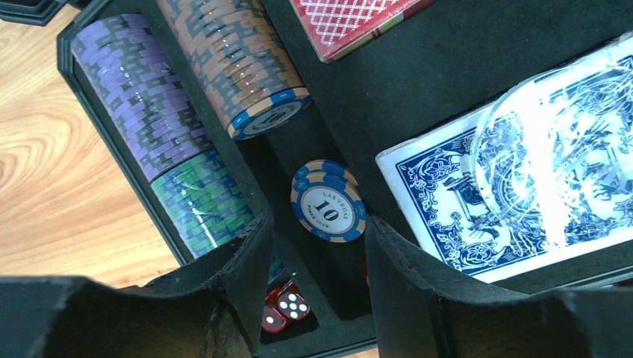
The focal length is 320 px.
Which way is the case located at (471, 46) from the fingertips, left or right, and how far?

54 mm to the right, approximately.

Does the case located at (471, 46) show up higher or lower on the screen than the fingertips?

In the picture, the case located at (471, 46) appears higher than the fingertips.

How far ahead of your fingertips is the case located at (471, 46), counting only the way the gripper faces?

Approximately 28 mm.

